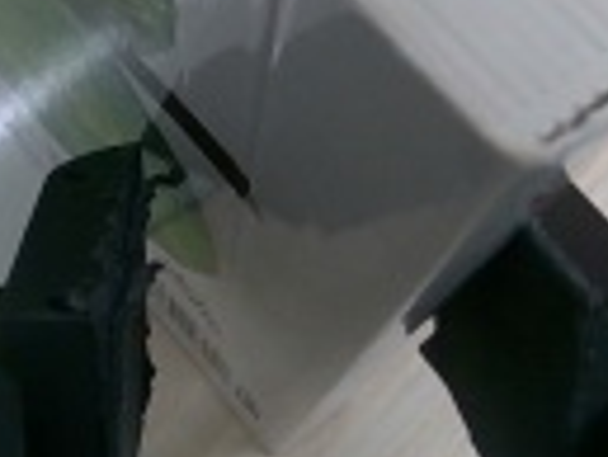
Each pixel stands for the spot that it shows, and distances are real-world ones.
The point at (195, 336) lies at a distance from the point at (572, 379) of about 9.1 centimeters.
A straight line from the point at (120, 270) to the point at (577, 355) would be 3.5 centimeters long.
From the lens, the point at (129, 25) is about 9.1 centimeters away.
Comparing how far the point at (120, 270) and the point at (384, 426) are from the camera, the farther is the point at (384, 426).
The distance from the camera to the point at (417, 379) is 17.4 centimeters.
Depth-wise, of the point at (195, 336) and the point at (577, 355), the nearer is the point at (577, 355).
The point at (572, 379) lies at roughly 7.8 centimeters from the camera.
